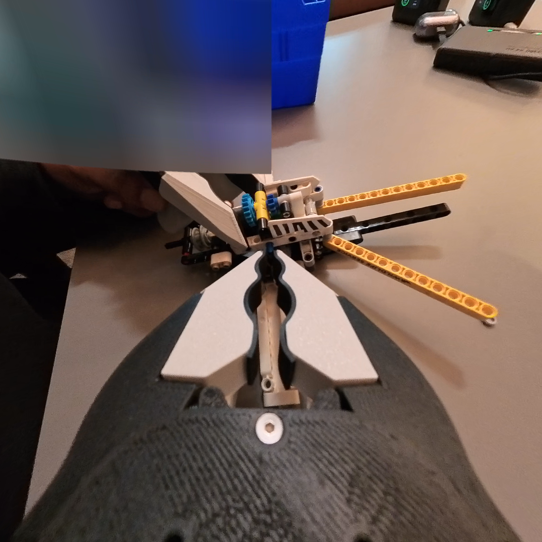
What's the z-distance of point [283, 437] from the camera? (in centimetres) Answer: 4.9
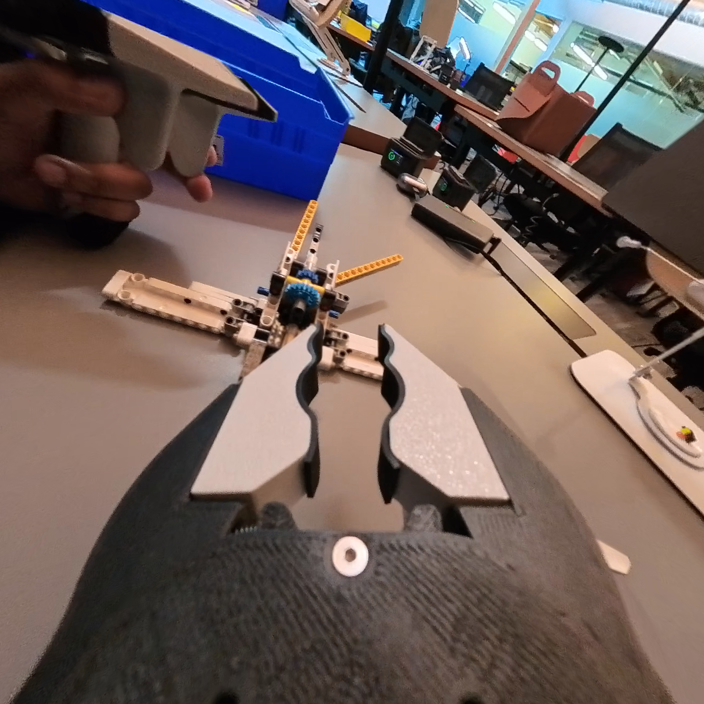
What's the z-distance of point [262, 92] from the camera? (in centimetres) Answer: 27.8
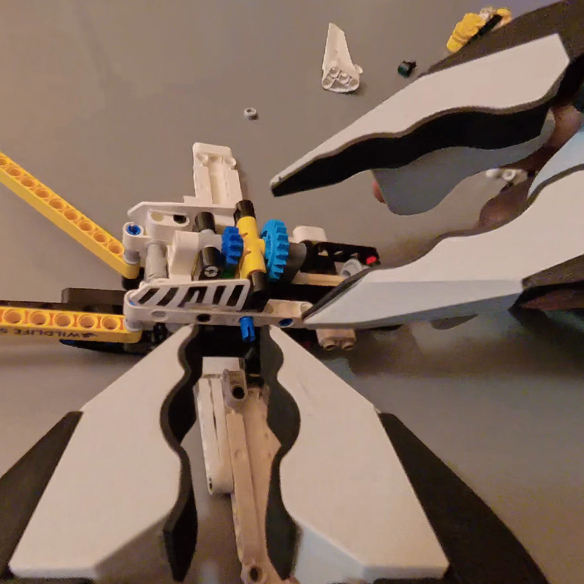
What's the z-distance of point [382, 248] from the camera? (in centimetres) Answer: 25.0
